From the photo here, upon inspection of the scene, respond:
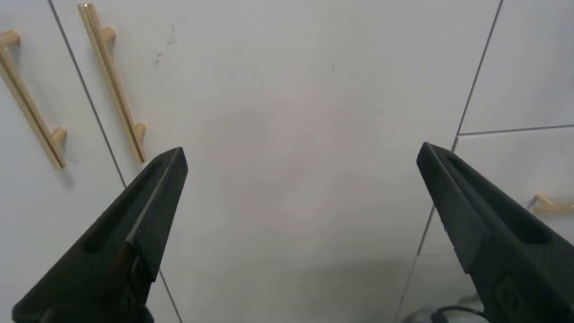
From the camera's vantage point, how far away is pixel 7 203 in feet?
1.151

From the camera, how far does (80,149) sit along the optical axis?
0.325 metres

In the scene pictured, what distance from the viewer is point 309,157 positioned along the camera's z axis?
1.214 ft

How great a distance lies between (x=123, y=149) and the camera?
331 mm

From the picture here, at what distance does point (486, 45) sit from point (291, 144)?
0.220 meters

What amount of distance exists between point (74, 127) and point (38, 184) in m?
0.093

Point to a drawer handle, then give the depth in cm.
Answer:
(562, 208), 47.4 cm

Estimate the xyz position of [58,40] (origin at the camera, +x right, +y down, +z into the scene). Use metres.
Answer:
(-0.191, -0.101, 0.262)

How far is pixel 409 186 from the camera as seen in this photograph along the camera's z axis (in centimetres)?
42.0

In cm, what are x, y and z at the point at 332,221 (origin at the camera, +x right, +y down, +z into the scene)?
(6.4, 8.5, 44.1)

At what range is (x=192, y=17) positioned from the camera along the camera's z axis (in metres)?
0.266

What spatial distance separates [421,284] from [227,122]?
0.475 metres

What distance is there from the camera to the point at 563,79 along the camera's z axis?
353 millimetres

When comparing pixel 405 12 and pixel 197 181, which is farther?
pixel 197 181

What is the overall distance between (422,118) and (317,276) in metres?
0.302

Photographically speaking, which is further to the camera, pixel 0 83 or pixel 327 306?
pixel 327 306

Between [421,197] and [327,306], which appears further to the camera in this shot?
[327,306]

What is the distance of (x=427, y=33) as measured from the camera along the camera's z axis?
301 mm
